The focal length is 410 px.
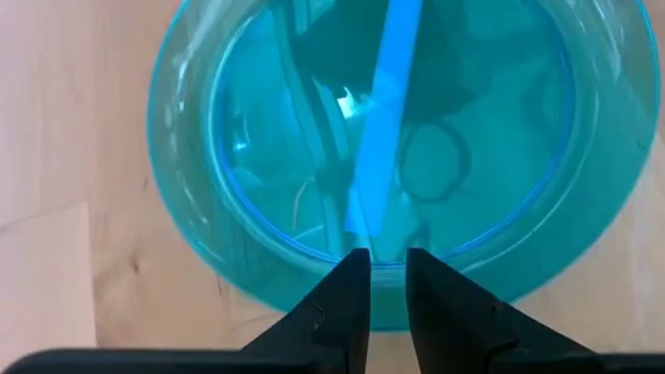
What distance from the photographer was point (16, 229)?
0.518ft

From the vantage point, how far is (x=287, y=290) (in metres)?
0.124

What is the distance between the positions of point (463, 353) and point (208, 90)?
0.125 m

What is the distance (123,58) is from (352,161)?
11.0 centimetres

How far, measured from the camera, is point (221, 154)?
14.2 centimetres

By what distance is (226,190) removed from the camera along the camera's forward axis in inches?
5.43

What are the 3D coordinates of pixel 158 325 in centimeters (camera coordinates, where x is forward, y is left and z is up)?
(13.4, 5.7, -4.6)

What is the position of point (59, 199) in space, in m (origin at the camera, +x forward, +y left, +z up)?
(0.158, 0.103, -0.005)

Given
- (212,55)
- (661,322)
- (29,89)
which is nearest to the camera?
(661,322)

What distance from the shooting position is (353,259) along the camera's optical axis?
0.094 metres

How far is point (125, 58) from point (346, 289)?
0.485 feet

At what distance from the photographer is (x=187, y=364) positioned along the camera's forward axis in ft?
0.112

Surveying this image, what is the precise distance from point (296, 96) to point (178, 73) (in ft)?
0.156

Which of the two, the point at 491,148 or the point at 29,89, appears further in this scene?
the point at 29,89

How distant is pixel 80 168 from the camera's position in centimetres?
16.0

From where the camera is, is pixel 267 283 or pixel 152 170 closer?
pixel 267 283

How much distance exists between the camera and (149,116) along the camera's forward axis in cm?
15.3

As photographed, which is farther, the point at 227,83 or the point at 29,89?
the point at 29,89

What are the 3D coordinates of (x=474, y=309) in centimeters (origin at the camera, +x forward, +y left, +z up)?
(6.8, -2.5, -2.1)

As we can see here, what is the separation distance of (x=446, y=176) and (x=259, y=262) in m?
0.064

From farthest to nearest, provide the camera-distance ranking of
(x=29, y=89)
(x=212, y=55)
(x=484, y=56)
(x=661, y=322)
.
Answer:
(x=29, y=89) > (x=212, y=55) > (x=484, y=56) > (x=661, y=322)

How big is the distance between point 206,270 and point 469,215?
87 millimetres

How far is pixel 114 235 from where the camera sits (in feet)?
0.485
